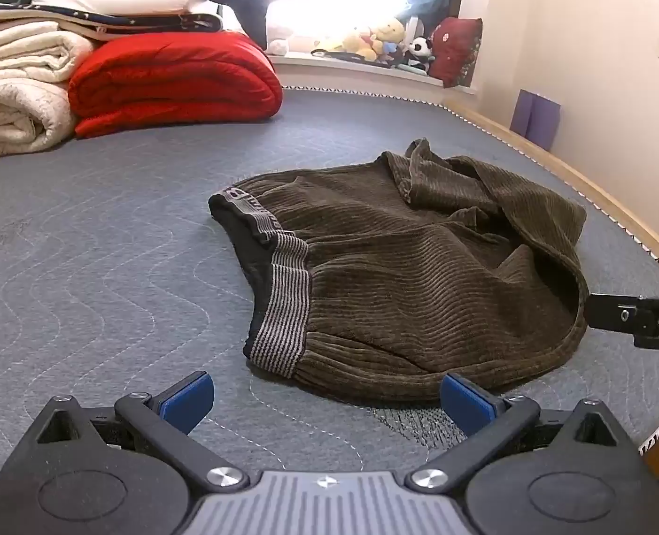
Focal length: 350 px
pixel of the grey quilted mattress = [104, 268]
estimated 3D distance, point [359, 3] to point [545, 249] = 1.872 m.
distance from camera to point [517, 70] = 1.407 m.
